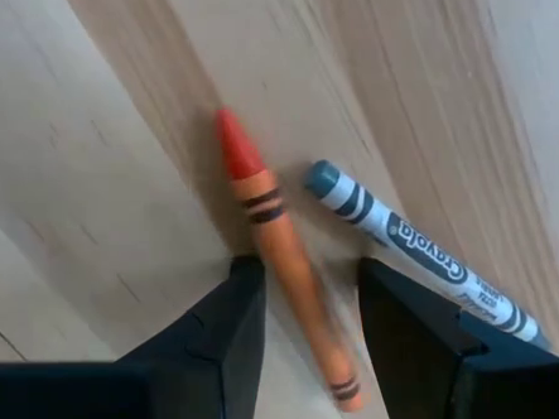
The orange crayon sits 10 cm from the camera.
